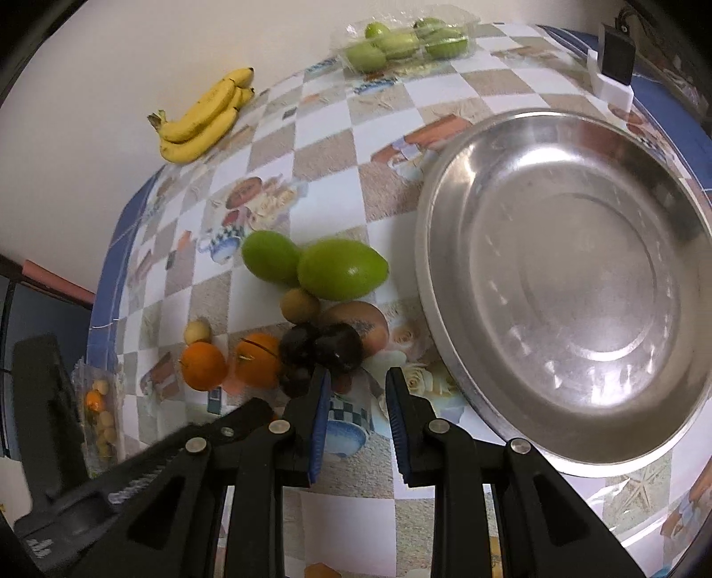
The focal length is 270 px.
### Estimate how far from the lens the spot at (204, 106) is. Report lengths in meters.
0.304 meters

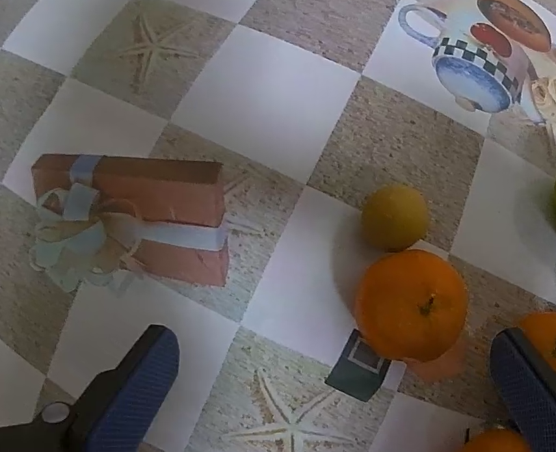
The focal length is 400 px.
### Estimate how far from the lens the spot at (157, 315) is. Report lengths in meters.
0.149 meters

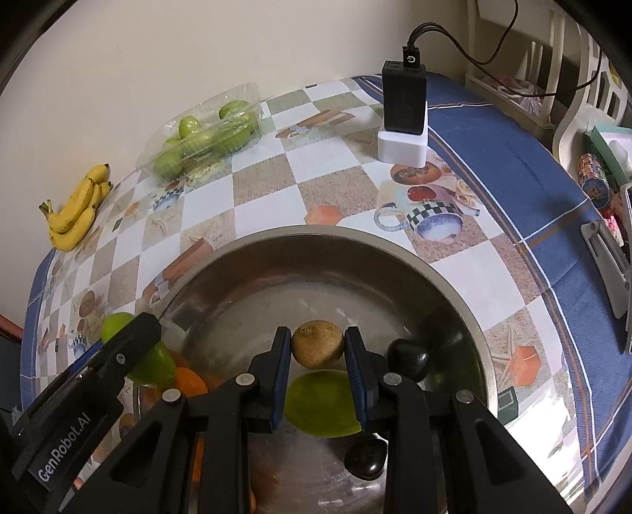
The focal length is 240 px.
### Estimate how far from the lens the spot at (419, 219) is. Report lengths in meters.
0.179 meters

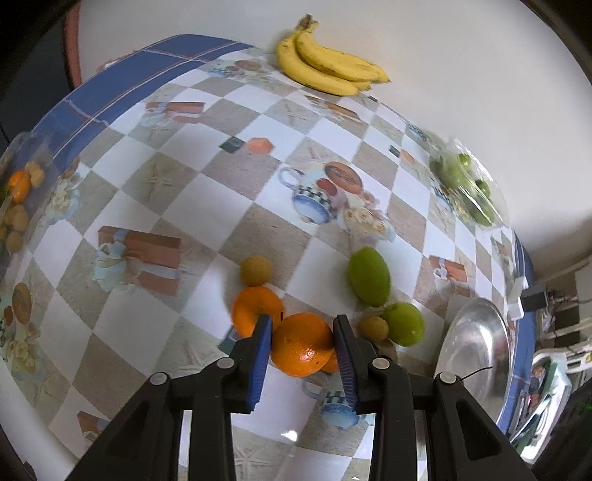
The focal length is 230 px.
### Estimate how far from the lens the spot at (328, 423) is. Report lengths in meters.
0.164 meters

